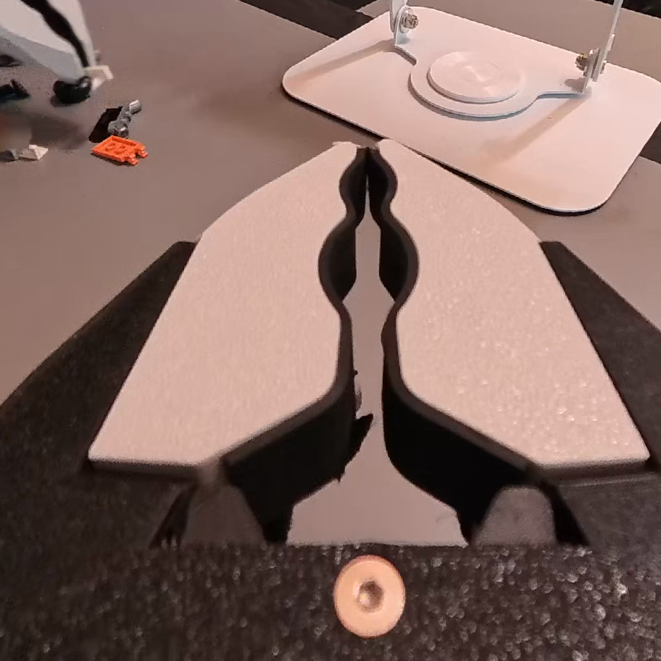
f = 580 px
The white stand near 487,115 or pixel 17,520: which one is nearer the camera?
pixel 17,520
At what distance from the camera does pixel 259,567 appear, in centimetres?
around 5.9 cm
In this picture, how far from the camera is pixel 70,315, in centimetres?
around 26.8 cm
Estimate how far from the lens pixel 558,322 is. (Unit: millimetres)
around 81 mm
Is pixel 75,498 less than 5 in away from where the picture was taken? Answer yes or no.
yes
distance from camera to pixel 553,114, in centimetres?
around 33.5 cm
